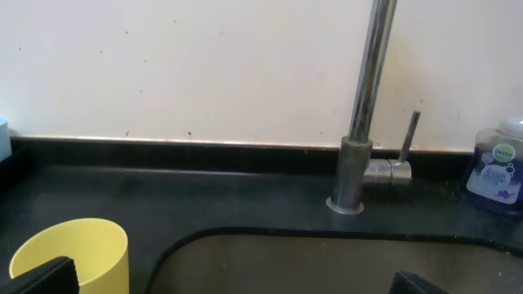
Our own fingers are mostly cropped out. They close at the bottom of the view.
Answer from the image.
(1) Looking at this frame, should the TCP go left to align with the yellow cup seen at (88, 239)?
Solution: Yes
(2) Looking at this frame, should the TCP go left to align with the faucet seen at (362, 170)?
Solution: No
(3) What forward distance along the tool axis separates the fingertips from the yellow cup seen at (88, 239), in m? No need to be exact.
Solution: 0.13 m
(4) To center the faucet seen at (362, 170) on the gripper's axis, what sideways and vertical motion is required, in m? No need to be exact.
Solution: Right by 0.15 m / down by 0.11 m
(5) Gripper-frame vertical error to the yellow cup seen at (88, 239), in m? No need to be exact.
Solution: Down by 0.10 m
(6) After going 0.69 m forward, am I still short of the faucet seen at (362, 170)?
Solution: No
